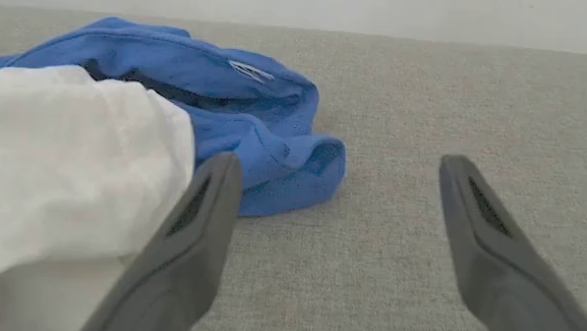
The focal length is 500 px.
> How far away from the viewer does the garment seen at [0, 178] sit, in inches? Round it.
7 inches.
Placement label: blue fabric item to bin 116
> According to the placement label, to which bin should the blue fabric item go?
The blue fabric item should go to bin 116.
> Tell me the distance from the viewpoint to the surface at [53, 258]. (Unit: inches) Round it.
7 inches.
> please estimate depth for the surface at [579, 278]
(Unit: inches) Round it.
9 inches.
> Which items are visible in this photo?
A blue cloth item, a white cloth item, a grey fabric-like surface, a pale area along the top edge, and two dark grey gripper fingers are visible.
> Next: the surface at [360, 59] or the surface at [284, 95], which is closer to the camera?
The surface at [284, 95].
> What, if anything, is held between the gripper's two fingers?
Nothing is held between them.
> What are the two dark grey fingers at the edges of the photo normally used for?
Grasping and holding objects.
